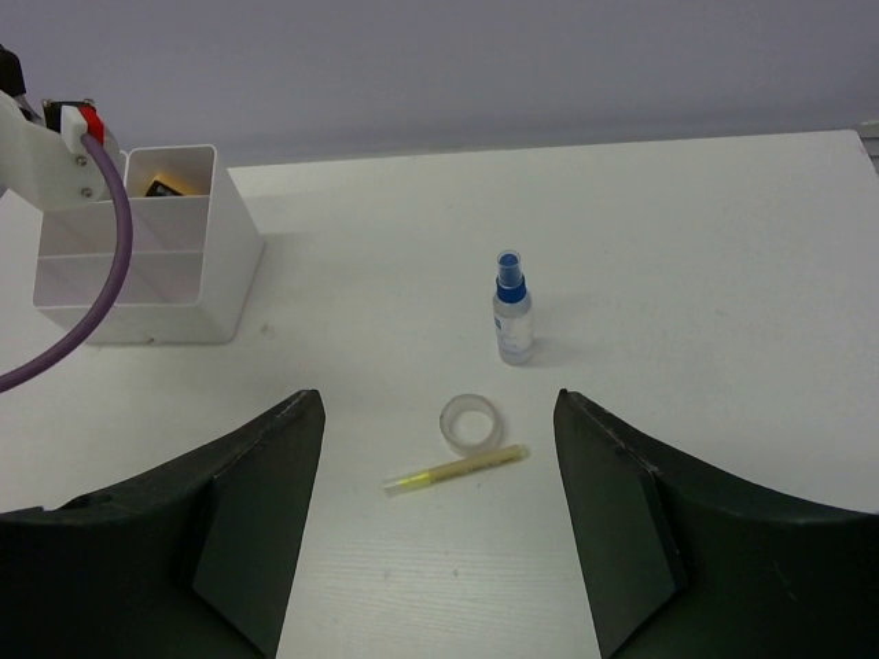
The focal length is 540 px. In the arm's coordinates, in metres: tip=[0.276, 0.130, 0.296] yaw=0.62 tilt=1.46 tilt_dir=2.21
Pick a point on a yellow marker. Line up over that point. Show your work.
Yellow marker: pixel (492, 459)
Going straight down, the gripper lands at: (505, 584)
Offset right in the picture ~ -0.004 m
Offset up in the picture ~ 0.093 m
Picture right, in the arm's axes = (cos(yaw), sin(yaw)) = (cos(0.62), sin(0.62)) = (0.814, 0.581)
Picture up, in the arm's axes = (-sin(yaw), cos(yaw)) = (-0.581, 0.814)
Move = offset right * picture right + offset up * picture up = -0.004 * (0.814, 0.581) + 0.093 * (-0.581, 0.814) = (-0.057, 0.073) m
Goal = tip + move = (0.276, 0.130) + (-0.057, 0.073) = (0.219, 0.203) m
Length of the move = sqrt((-0.057)**2 + 0.073**2) = 0.093 m
Lined up before the move (within 0.02 m)? 0.093 >= 0.02, so no
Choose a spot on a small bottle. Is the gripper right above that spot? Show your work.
Small bottle: pixel (514, 319)
Going straight down, the gripper lands at: (505, 584)
Offset right in the picture ~ 0.024 m
Offset up in the picture ~ 0.181 m
Picture right, in the arm's axes = (cos(yaw), sin(yaw)) = (cos(0.62), sin(0.62)) = (0.814, 0.581)
Picture up, in the arm's axes = (-sin(yaw), cos(yaw)) = (-0.581, 0.814)
Move = offset right * picture right + offset up * picture up = 0.024 * (0.814, 0.581) + 0.181 * (-0.581, 0.814) = (-0.086, 0.161) m
Goal = tip + move = (0.276, 0.130) + (-0.086, 0.161) = (0.190, 0.291) m
Length of the move = sqrt((-0.086)**2 + 0.161**2) = 0.183 m
Lined up (within 0.02 m)? 0.183 >= 0.02, so no
